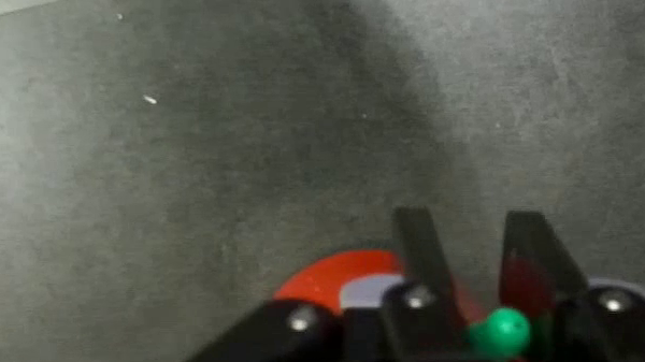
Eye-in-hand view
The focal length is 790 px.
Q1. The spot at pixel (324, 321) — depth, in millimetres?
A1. 118 millimetres.

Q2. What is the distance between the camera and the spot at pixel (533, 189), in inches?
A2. 9.6 inches.

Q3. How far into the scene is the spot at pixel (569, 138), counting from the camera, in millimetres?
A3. 242 millimetres.

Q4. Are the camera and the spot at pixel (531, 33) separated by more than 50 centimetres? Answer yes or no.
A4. No.

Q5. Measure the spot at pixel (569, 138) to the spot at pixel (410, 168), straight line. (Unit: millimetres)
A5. 50 millimetres.

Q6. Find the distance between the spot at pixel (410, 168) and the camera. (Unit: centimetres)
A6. 24.1 centimetres.

